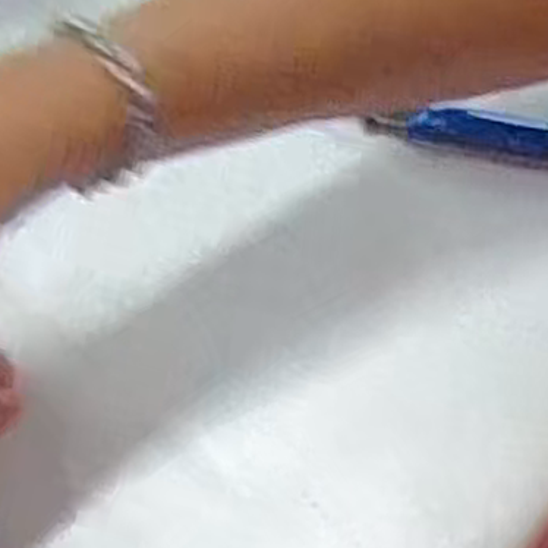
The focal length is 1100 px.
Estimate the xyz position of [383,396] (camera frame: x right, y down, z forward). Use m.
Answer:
(0.034, 0.037, 0.342)

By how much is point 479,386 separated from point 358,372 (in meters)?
0.038

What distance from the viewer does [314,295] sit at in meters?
0.365

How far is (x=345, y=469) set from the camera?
0.331 m

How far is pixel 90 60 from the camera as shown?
0.777ft

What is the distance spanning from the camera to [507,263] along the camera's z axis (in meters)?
0.373

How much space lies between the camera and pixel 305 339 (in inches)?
14.02

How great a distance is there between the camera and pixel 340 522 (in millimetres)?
325

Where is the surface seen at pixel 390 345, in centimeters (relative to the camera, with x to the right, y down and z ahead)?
(3.7, 2.3, 35.4)

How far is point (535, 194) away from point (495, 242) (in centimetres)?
2.8

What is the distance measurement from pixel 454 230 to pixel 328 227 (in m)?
0.044

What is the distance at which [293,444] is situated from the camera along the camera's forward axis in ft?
1.099

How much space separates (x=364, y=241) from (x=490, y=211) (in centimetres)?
4.8

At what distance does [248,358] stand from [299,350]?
16 mm

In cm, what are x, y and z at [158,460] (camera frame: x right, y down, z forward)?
(-3.3, 5.4, 33.7)

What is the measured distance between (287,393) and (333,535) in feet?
0.148

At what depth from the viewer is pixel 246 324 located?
35.8cm

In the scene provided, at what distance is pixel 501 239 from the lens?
38.0 cm
